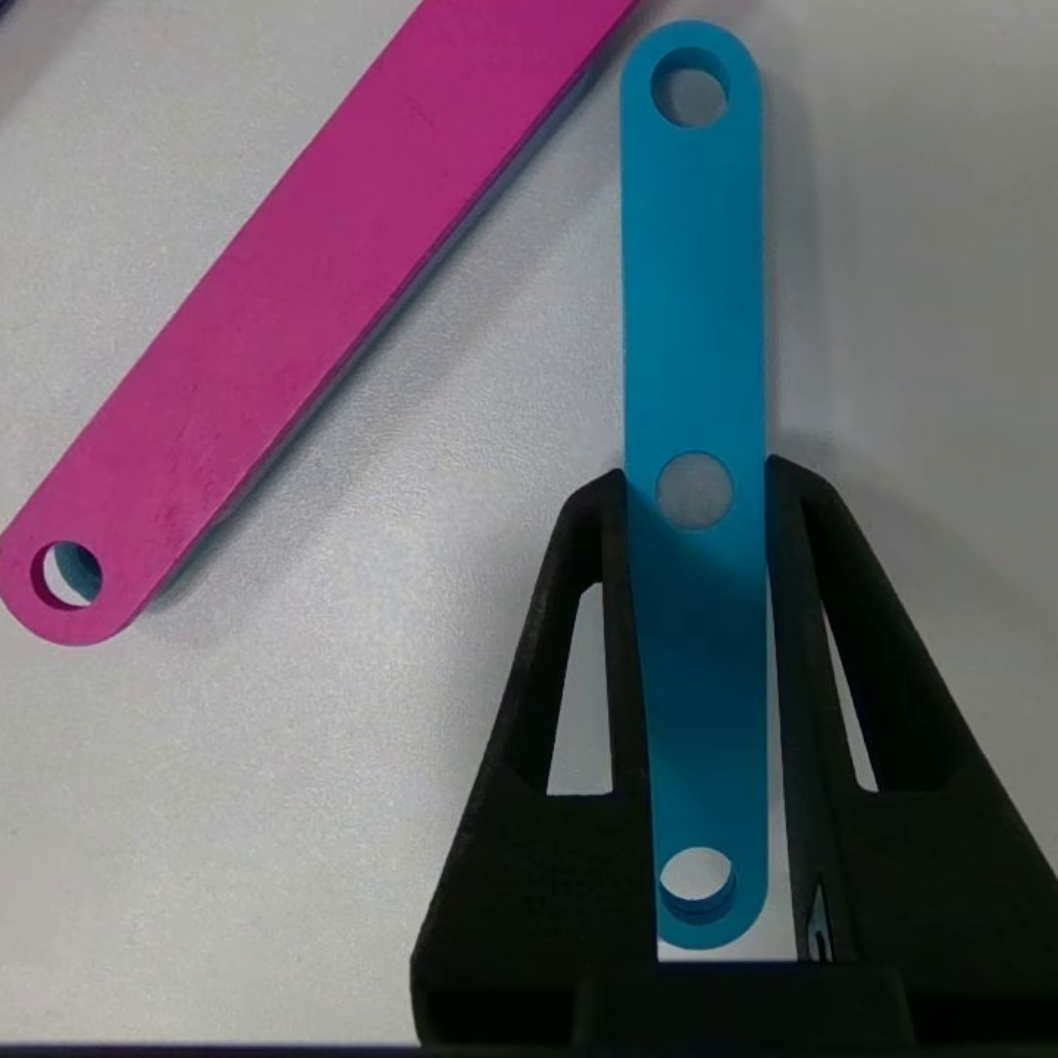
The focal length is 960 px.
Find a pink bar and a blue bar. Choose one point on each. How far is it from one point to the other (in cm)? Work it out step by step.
Pink bar: pixel (319, 307), depth ≈ 12.1 cm
Blue bar: pixel (694, 368), depth ≈ 12.5 cm
Difference across the image ≈ 4.8 cm
Depth difference = 12.5 - 12.1 = 0.4 cm
Total distance = √(difference across the image² + depth difference²) = √(4.8² + 0.4²) = 4.8 cm
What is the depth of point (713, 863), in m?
0.15
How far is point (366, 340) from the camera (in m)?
0.13
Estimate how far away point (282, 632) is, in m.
0.14
